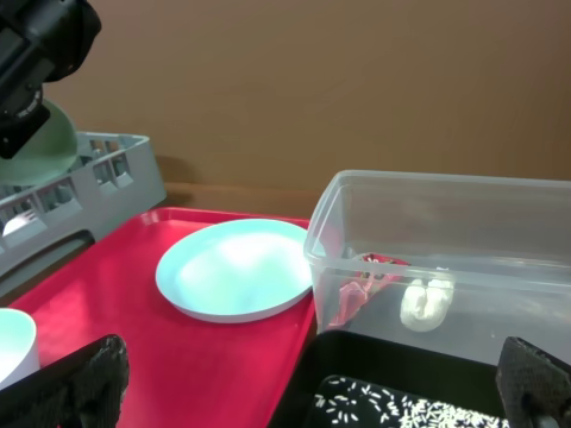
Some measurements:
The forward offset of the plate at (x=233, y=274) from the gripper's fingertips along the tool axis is 296 mm.
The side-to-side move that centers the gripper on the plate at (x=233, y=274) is 91 mm to the left.
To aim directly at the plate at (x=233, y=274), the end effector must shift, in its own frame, down.
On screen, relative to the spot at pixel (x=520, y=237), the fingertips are lower.
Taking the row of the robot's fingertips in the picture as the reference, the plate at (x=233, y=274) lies above it.
